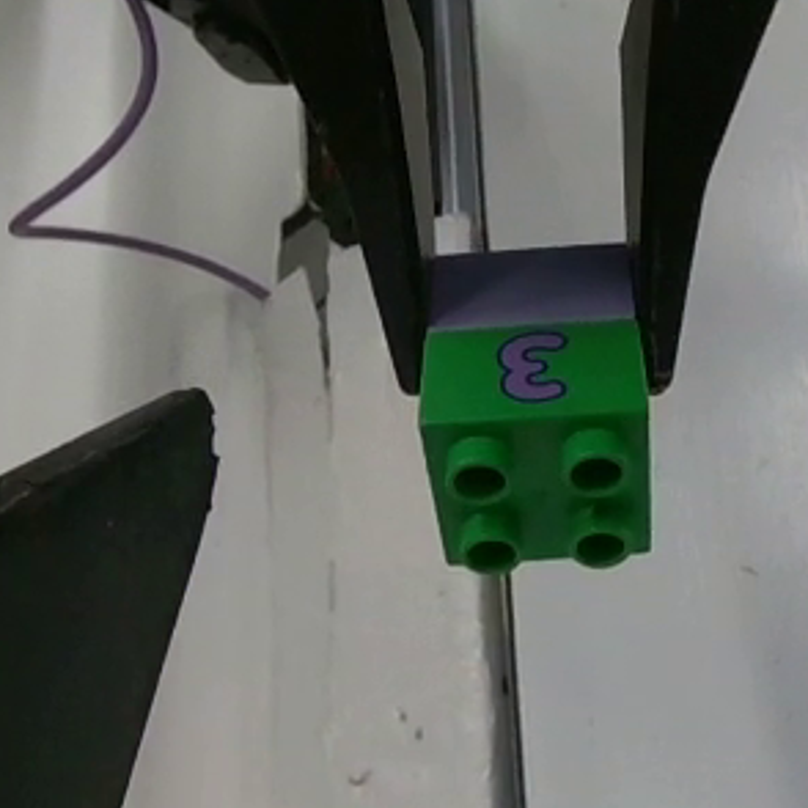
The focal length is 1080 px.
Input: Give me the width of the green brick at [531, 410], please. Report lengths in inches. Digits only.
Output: 1.2
